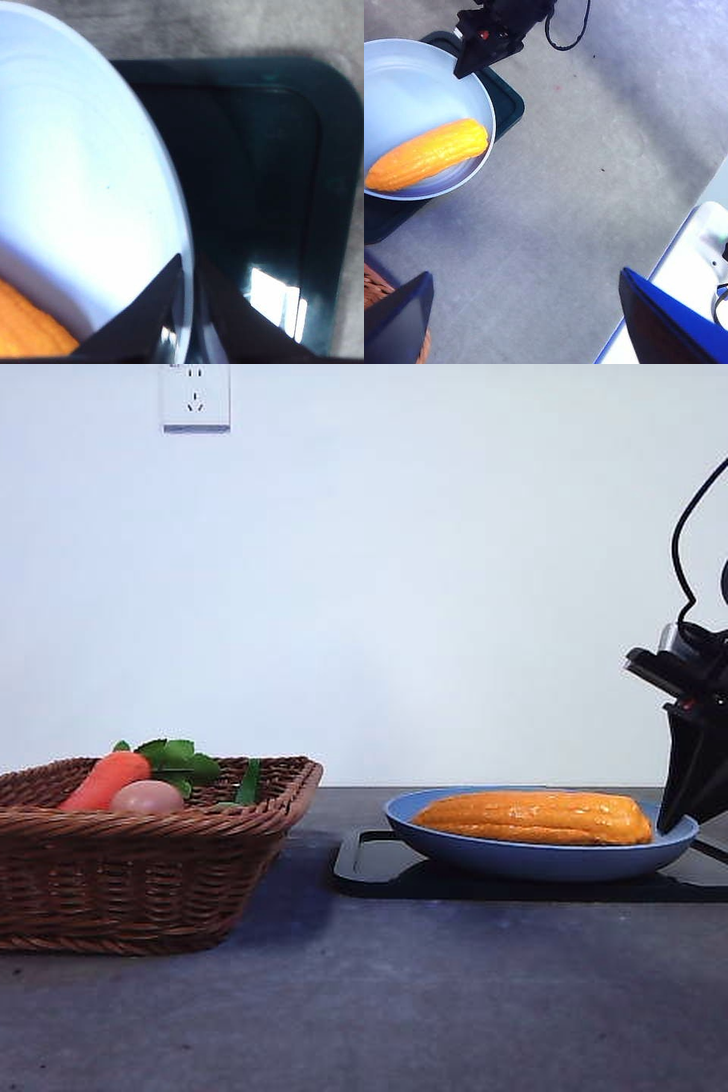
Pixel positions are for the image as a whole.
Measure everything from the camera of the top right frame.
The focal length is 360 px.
On the wrist cam picture, the plate located at x=385, y=88 is away from where the fingers aim, vertically, by 3.4 centimetres up.
The gripper's remaining advance to be level with the white box located at x=701, y=264 is 31.3 centimetres.
The approach depth from the fingertips to the plate located at x=385, y=88 is about 36.1 centimetres.
The lateral offset of the corn located at x=425, y=154 from the gripper fingertips is 11.2 centimetres left.
For the fingertips to be even with the corn located at x=425, y=154, the arm must advance 28.0 centimetres.
